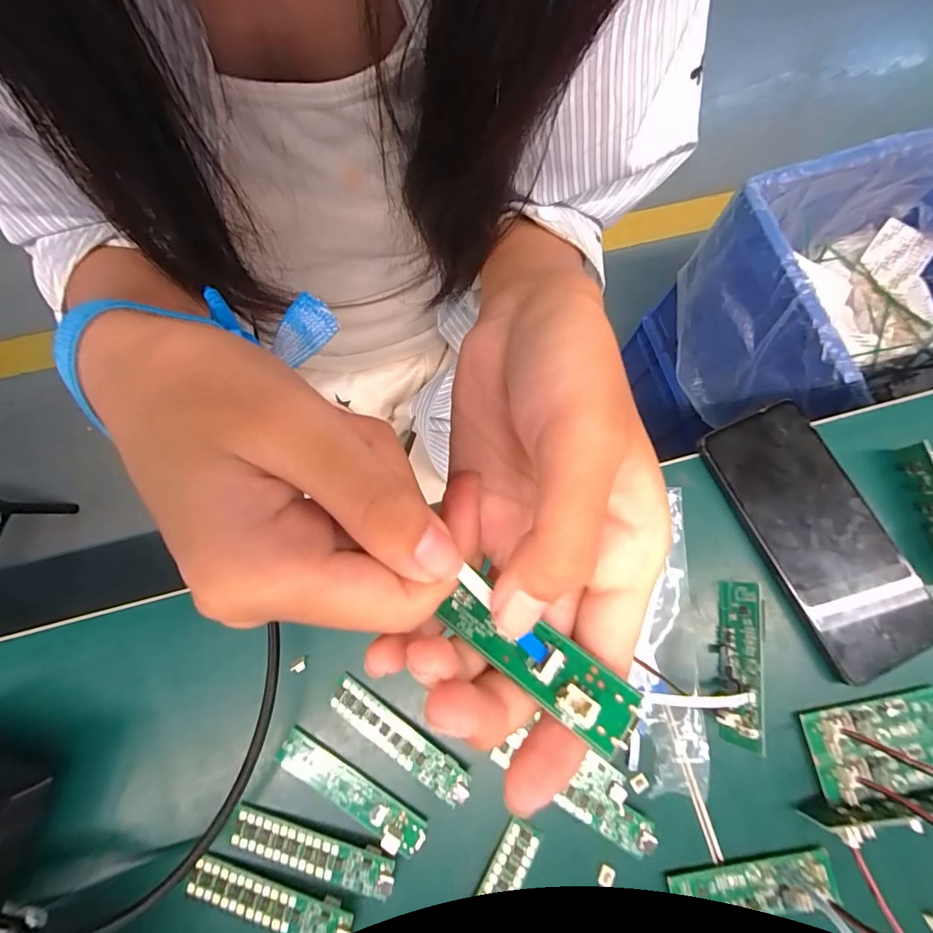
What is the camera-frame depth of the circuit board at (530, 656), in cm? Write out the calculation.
Edges: (454, 590), (632, 733)
Physical size across the line of sight ≈ 5.9 cm
Size in the image = sqrt((632 - 454)^2 + (733 - 590)^2) = 228 px
Focal length ≈ 440 px
Depth = focal length * physical size / size in the image = 440 * 5.9 / 228 = 11.4 cm
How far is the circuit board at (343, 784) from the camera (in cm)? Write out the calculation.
Edges: (285, 740), (421, 848)
Physical size across the line of sight ≈ 8.7 cm
Size in the image = sqrt((421 - 285)^2 + (848 - 740)^2) = 174 px
Depth = focal length * physical size / size in the image = 440 * 8.7 / 174 = 22.0 cm
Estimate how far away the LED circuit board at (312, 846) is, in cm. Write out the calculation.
Edges: (233, 825), (394, 881)
Physical size across the line of sight ≈ 8.4 cm
Size in the image = sqrt((394 - 233)^2 + (881 - 825)^2) = 170 px
Depth = focal length * physical size / size in the image = 440 * 8.4 / 170 = 21.7 cm
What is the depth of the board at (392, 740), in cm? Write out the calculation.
Edges: (338, 688), (469, 797)
Physical size across the line of sight ≈ 8.8 cm
Size in the image = sqrt((469 - 338)^2 + (797 - 688)^2) = 170 px
Depth = focal length * physical size / size in the image = 440 * 8.8 / 170 = 22.8 cm
